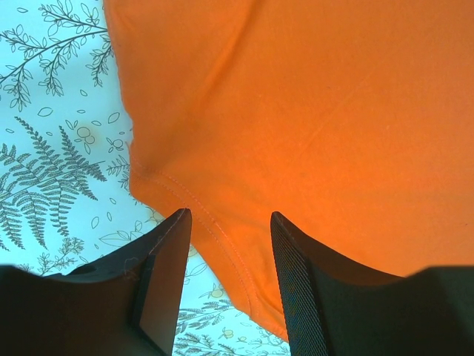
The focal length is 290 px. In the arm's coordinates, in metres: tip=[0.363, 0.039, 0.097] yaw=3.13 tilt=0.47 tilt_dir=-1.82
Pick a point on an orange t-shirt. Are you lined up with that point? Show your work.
Orange t-shirt: pixel (321, 111)
Where the gripper would land: (217, 160)
Gap right in the image ≈ 0.079 m
Gap up in the image ≈ 0.036 m
Image right, in the arm's axes = (cos(yaw), sin(yaw)) = (cos(3.13), sin(3.13)) = (-1.000, 0.012)
Image up, in the arm's axes = (-sin(yaw), cos(yaw)) = (-0.012, -1.000)
Move = gap right · image right + gap up · image up = 0.079 · (-1.000, 0.012) + 0.036 · (-0.012, -1.000) = (-0.079, -0.035) m
New position = tip + move = (0.363, 0.039) + (-0.079, -0.035) = (0.284, 0.004) m
Length of the move = √((-0.079)² + (-0.035)²) = 0.086 m
Lined up (within 0.02 m)? 0.086 ≥ 0.02, so no
